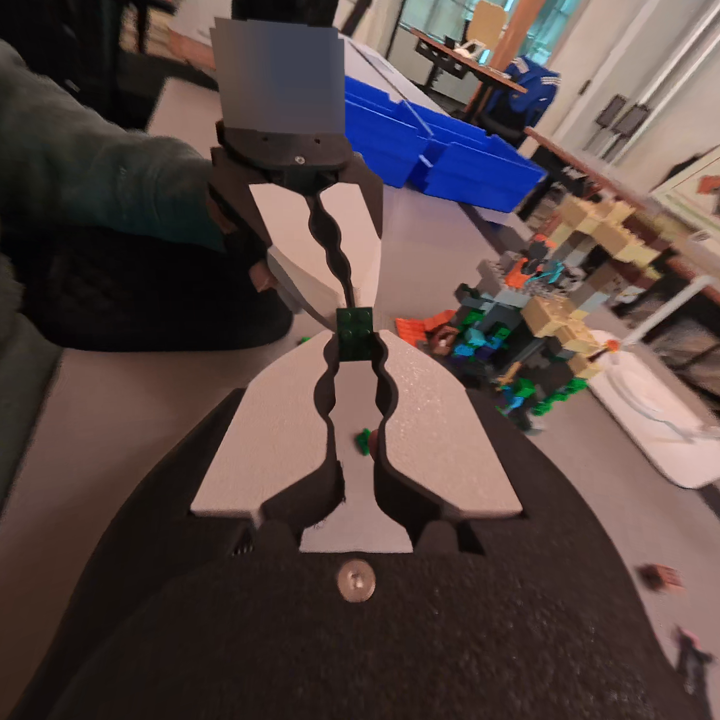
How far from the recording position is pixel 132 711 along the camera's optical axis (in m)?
0.04

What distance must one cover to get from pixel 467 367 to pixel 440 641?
1.017 feet

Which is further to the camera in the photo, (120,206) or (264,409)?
(120,206)

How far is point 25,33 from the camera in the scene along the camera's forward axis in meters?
0.77

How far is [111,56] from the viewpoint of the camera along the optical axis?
834 mm

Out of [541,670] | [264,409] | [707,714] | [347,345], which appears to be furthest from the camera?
[707,714]

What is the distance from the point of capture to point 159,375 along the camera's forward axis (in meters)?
0.22

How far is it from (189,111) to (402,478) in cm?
68.4

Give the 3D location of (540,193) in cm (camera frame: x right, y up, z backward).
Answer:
(129.8, 119.6, -229.1)

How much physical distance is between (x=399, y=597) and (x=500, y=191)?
831mm

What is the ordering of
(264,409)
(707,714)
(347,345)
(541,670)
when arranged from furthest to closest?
(707,714)
(347,345)
(264,409)
(541,670)

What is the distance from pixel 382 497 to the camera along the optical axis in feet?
0.25

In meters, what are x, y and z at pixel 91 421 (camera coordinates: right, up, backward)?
(-0.161, -0.037, -0.191)

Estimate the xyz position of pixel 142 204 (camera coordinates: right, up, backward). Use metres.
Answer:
(-0.176, 0.126, -0.256)

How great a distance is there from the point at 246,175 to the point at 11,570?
0.21 metres

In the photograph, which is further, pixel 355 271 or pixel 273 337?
pixel 273 337

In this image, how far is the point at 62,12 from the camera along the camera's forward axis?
0.81 m

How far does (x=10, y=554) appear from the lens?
14.6cm

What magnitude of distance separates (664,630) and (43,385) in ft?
1.47

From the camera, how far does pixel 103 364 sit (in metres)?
0.21

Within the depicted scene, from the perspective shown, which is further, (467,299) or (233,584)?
(467,299)

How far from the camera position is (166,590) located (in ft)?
0.16

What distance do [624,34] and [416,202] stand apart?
5.62m
